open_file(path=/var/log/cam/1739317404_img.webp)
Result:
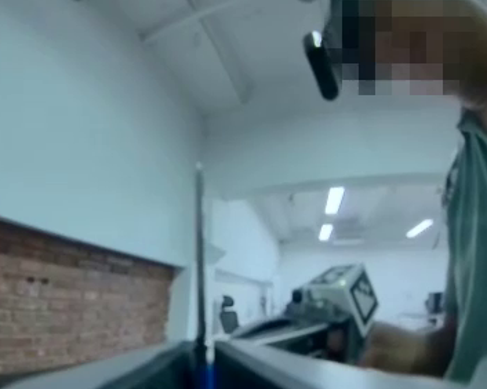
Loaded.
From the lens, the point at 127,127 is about 1.13m away.
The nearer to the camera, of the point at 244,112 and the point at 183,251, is the point at 183,251.
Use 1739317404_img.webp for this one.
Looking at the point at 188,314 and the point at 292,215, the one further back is the point at 292,215.
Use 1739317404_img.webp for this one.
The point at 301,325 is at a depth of 0.21m.
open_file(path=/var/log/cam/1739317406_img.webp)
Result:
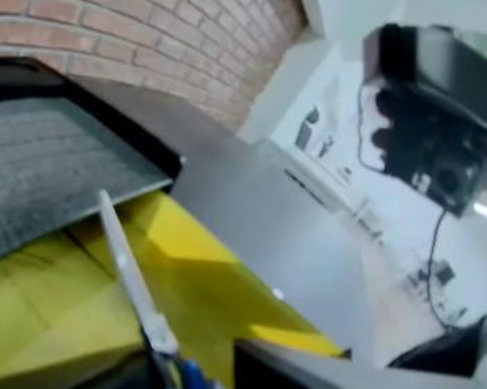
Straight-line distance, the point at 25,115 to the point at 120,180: 0.09m.
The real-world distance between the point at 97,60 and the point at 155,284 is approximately 0.54m.
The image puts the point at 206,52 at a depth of 0.68m.
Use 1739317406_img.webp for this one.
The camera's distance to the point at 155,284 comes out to 0.13m.
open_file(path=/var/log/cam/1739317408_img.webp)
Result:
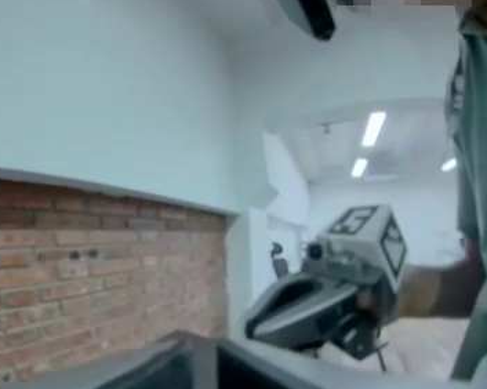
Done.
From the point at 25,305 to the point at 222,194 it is 1.07m.
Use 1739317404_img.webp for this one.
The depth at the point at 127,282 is 1.06m.
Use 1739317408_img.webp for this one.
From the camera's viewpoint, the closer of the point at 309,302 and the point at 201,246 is the point at 309,302.
